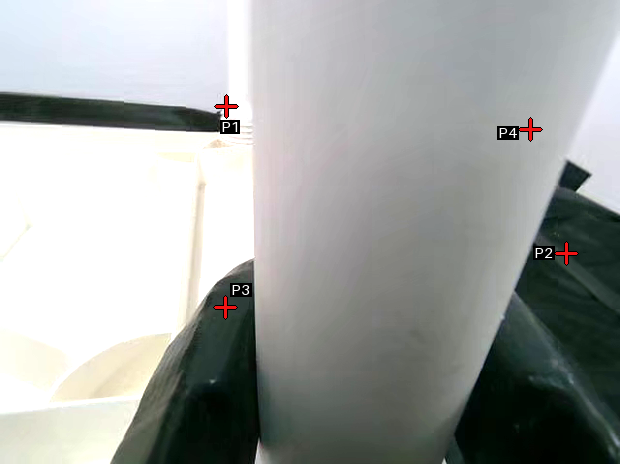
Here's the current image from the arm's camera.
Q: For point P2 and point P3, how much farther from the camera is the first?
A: 26.6 cm
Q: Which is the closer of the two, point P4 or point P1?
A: point P4
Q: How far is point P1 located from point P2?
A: 38.8 cm
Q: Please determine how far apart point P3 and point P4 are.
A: 5.1 cm
